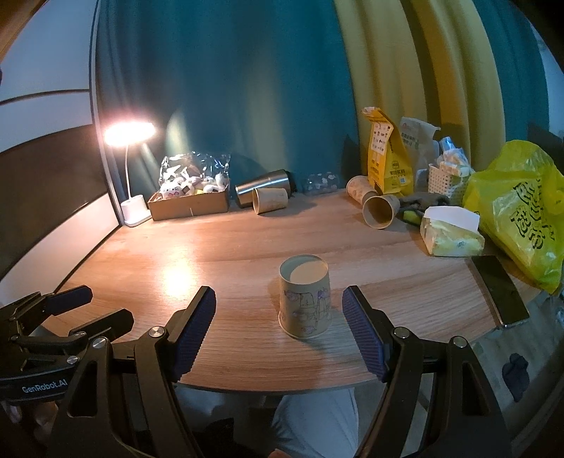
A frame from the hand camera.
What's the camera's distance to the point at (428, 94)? 19.5 inches
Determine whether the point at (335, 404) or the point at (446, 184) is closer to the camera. the point at (335, 404)
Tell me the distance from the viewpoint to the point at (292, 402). 11.1 inches
